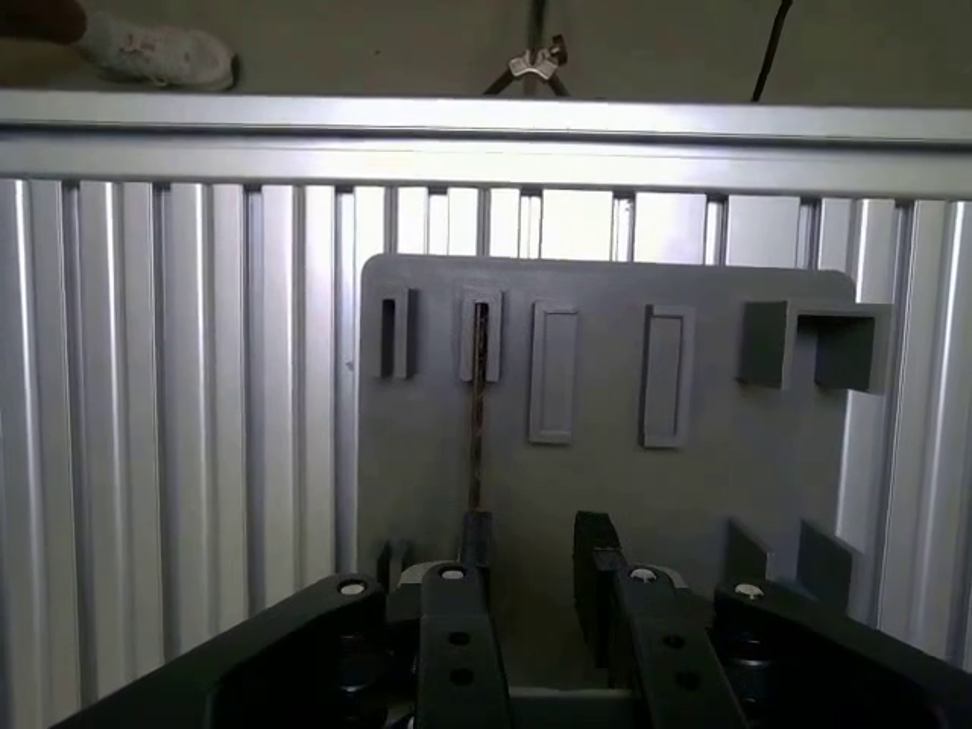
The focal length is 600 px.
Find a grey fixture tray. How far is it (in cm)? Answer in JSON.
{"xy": [670, 398], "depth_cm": 24.5}
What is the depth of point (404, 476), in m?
0.257
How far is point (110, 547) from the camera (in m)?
0.271
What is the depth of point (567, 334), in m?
0.243
